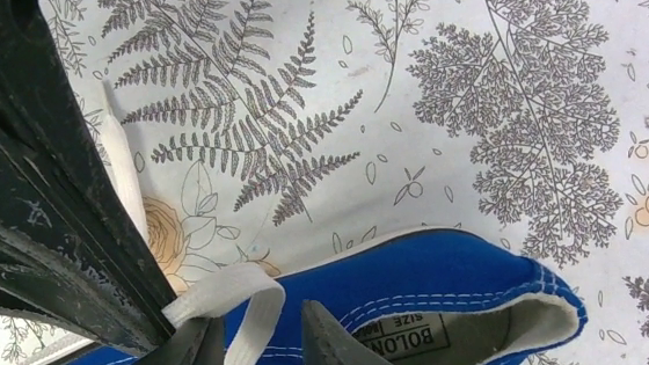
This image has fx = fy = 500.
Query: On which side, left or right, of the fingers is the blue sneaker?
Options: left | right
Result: right
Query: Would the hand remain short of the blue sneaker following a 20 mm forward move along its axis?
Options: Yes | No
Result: No
